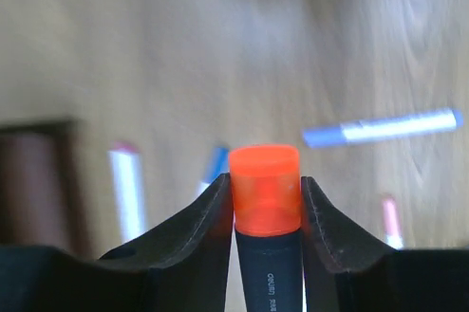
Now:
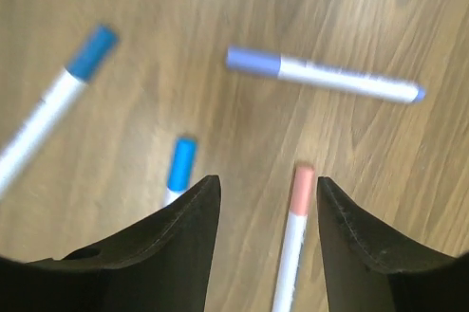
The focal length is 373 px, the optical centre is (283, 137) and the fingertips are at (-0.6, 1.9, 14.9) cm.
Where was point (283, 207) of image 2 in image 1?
[380, 233]
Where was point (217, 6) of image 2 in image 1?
[289, 109]
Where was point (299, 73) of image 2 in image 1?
[360, 135]
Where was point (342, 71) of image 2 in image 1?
[390, 120]
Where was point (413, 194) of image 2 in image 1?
out of view
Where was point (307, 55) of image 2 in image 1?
[360, 117]
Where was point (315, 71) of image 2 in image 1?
[371, 128]
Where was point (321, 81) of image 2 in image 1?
[379, 136]
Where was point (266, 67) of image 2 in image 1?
[335, 139]
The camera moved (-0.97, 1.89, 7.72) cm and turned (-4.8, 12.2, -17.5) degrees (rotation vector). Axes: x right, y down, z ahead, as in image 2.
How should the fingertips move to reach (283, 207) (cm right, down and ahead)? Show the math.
In image 1: (380, 233)
Lens distortion: small, but the point shifts too little to triangulate reliably
Depth by eye ~ 24.4 cm
Right of the camera = (x - centre x) * depth / focal length = (283 - 283) * 24.4 / 373 = 0.0 cm
Down from the camera = (y - centre y) * depth / focal length = (207 - 137) * 24.4 / 373 = 4.6 cm
From the fingertips = (right, down, depth) - fingertips = (0.0, 4.6, 24.4) - (-0.6, 1.9, 14.9) = (0.6, 2.7, 9.5) cm
Between the fingers? no
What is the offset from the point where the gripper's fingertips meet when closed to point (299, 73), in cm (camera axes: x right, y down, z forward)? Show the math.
In image 1: (360, 135)
Lens distortion: small
Without the rotation = (360, 135) rotated by (4.8, -12.2, 17.5) degrees = (283, 115)
Parallax in y = 115 - 73 = 42 px
Pixels from centre = 115 - 137 = -22 px
Depth = (focal length * move down - pixels from centre * move ahead) / parallax = (373 * 1.89 - (-22) * 7.72) / 42 = (704.97 - (-169.84)) / 42 = 874.81 / 42 = 20.8 cm
Right of the camera = (x - centre x) * depth / focal length = (299 - 283) * 20.8 / 373 = 0.9 cm
Down from the camera = (y - centre y) * depth / focal length = (73 - 137) * 20.8 / 373 = -3.6 cm
From the fingertips = (right, down, depth) - fingertips = (0.9, -3.6, 20.8) - (-0.6, 1.9, 14.9) = (1.5, -5.5, 5.9) cm
Between the fingers? no
